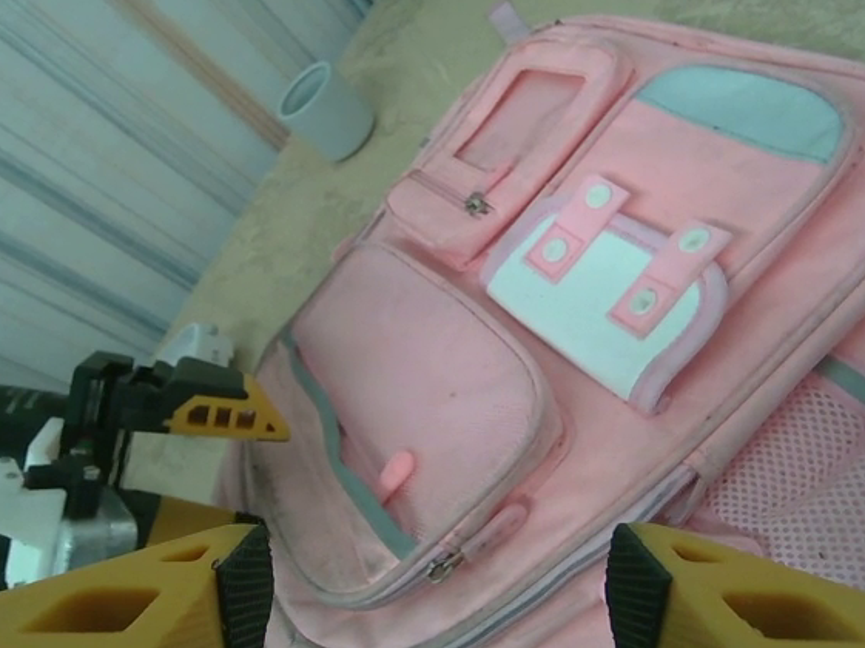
> Give me the width of the cup at (321,108), please. Roughly is fine.
98 mm.
> What's the camera depth reading for the cup at (321,108)? Roughly is fine.
593 mm.
> What's the distance from my viewpoint to the backpack at (458,327)? Roughly is fine.
296 mm.
